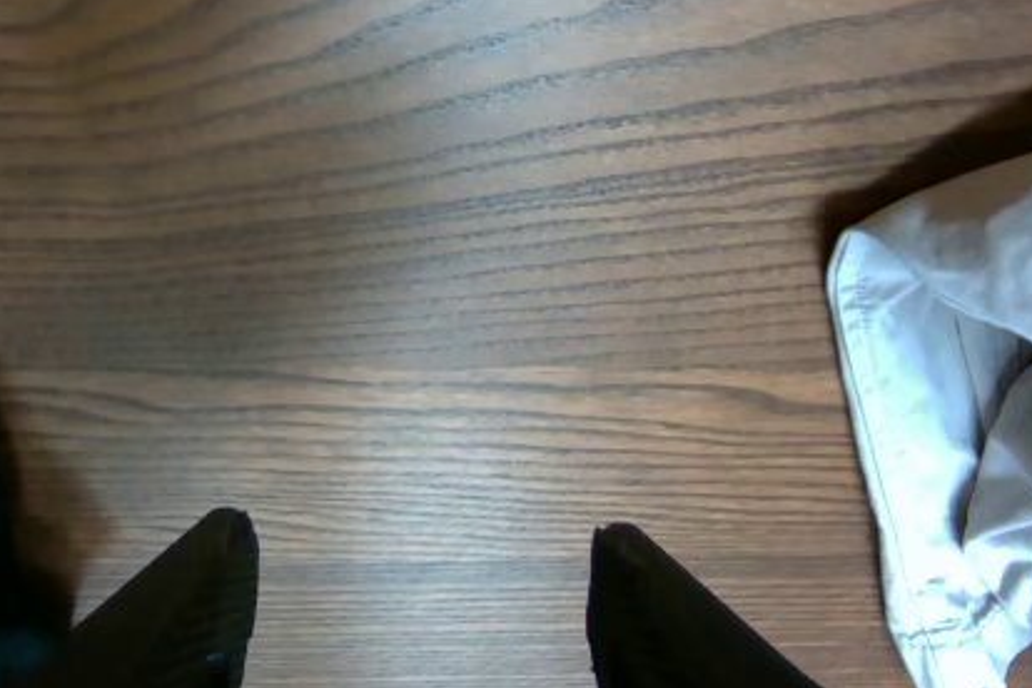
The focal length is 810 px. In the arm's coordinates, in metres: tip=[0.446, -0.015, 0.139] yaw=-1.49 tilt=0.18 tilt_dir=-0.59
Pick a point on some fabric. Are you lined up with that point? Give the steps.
Fabric: pixel (1028, 287)
Spot straight below the gripper: (370, 226)
Error right in the picture ≈ 0.170 m
Error up in the picture ≈ -0.009 m
Picture right, in the arm's axes = (cos(yaw), sin(yaw)) = (cos(-1.49), sin(-1.49)) = (0.081, -0.997)
Picture up, in the arm's axes = (-sin(yaw), cos(yaw)) = (0.997, 0.081)
Move = error right × picture right + error up × picture up = 0.170 × (0.081, -0.997) + (-0.009) × (0.997, 0.081) = (0.005, -0.170) m
Target = tip + move = (0.446, -0.015) + (0.005, -0.170) = (0.451, -0.185) m
Distance to move = √(0.005² + (-0.170)²) = 0.170 m
Lined up (within 0.02 m)? 0.170 ≥ 0.02, so no
